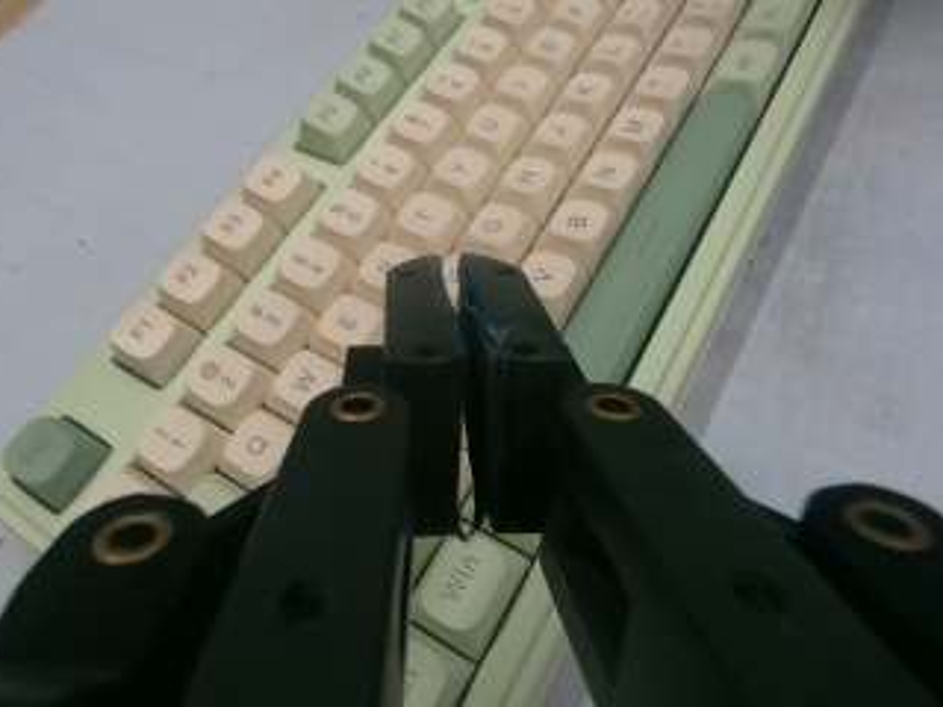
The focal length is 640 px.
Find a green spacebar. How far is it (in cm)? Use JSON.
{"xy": [637, 272], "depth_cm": 15.6}
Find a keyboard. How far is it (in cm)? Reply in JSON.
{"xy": [561, 136], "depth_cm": 18.0}
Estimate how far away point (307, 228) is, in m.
0.184
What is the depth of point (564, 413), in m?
0.079
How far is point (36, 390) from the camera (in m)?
0.213
